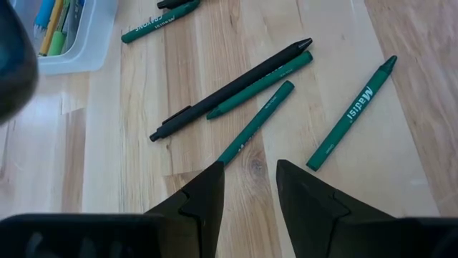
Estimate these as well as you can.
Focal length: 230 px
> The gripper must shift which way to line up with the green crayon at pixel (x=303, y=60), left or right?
Right.
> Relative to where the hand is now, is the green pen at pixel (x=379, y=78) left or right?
Right.
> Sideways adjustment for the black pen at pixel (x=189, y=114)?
4.3 cm left.
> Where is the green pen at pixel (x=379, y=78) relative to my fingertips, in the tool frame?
8.2 cm right, 3.7 cm up, 4.9 cm forward.
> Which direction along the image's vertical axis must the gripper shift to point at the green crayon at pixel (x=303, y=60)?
Up.
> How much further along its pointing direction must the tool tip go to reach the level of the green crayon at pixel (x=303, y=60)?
7.2 cm.
